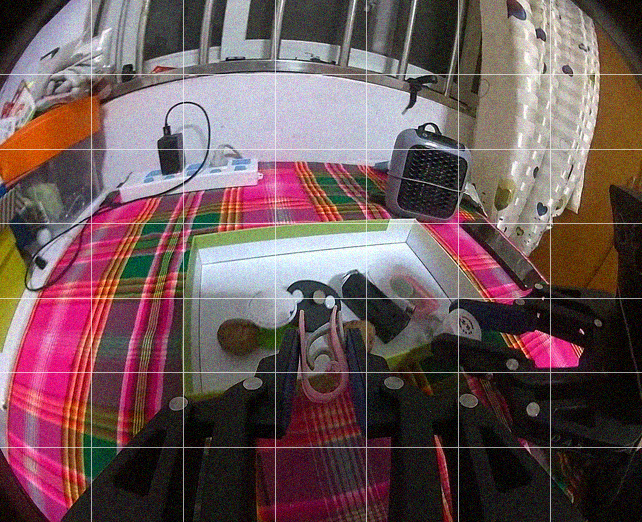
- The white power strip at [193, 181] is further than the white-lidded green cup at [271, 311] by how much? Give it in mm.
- 181 millimetres
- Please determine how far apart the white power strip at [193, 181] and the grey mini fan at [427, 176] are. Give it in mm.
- 354 millimetres
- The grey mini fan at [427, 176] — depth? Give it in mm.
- 299 millimetres
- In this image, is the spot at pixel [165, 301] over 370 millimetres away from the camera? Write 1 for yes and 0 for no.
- 0
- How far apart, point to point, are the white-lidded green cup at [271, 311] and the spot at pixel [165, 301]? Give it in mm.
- 112 millimetres
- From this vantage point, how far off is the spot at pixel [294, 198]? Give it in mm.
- 349 millimetres
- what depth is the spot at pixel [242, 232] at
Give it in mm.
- 216 millimetres
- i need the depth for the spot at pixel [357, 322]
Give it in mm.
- 170 millimetres
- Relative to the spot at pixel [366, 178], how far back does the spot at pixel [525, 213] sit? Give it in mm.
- 186 millimetres
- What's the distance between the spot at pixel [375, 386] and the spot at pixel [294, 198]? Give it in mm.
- 314 millimetres
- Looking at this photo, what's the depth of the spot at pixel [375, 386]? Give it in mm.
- 77 millimetres
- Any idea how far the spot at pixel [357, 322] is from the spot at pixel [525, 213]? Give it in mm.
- 890 millimetres
